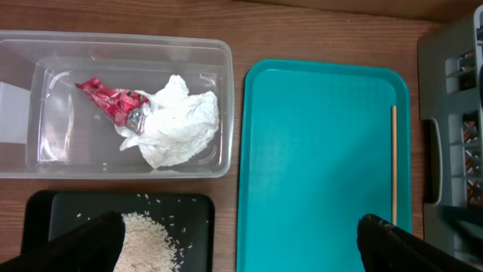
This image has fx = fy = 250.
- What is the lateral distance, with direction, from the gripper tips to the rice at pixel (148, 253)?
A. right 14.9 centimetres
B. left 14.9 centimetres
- B
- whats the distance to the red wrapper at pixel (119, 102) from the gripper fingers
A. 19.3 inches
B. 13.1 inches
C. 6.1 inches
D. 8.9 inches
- B
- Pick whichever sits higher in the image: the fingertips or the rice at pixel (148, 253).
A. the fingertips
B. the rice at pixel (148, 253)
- A
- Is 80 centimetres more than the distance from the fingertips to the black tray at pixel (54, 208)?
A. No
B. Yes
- B
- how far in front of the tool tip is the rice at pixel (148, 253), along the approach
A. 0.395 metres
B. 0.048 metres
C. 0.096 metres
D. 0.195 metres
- D
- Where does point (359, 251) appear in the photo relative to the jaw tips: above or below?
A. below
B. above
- A
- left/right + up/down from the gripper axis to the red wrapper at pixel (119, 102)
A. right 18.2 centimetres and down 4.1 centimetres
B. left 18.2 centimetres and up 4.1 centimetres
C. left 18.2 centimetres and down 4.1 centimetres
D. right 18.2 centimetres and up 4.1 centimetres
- C
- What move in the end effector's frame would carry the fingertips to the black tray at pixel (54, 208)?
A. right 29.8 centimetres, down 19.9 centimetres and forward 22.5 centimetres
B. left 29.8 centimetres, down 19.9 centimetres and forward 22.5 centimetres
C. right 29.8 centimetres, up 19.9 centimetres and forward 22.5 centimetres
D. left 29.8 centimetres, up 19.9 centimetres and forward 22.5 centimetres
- B
